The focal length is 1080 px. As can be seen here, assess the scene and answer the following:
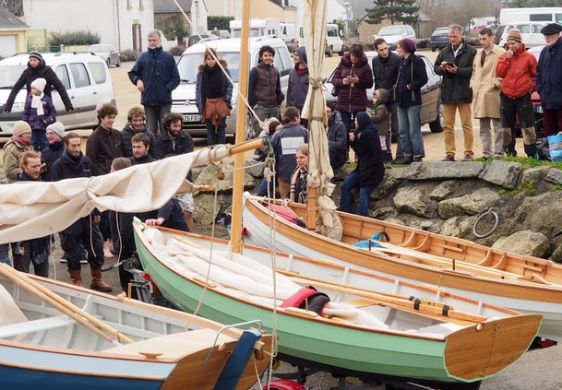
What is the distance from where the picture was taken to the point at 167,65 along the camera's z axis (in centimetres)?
1723

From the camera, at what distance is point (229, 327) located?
23.9 ft

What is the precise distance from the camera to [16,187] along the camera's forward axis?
339 inches

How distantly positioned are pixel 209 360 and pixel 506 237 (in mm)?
7958

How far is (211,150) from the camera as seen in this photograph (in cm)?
841

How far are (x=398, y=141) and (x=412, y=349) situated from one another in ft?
29.0

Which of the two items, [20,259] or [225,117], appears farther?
[225,117]

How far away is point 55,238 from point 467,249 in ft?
20.3

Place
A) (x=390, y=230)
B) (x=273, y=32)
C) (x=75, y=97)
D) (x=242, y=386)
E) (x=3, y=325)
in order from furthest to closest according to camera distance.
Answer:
(x=273, y=32) > (x=75, y=97) > (x=390, y=230) > (x=3, y=325) > (x=242, y=386)

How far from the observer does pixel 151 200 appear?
8411 mm

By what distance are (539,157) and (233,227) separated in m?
5.93

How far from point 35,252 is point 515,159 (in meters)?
6.69

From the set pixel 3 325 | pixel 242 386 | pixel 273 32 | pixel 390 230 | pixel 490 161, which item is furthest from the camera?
pixel 273 32

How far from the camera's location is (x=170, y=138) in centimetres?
1462

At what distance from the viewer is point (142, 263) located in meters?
11.7

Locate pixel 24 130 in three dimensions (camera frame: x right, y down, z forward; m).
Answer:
(-3.23, -0.81, 13.60)

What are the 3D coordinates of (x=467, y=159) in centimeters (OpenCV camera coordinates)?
(262, -49, 1536)

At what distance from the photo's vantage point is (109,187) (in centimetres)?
849

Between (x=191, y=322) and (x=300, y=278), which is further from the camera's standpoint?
(x=300, y=278)

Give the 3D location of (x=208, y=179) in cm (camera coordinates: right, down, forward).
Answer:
(-118, -25, 1756)

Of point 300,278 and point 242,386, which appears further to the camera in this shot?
point 300,278

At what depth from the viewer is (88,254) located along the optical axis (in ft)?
45.0

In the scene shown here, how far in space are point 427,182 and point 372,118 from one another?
47.7 inches
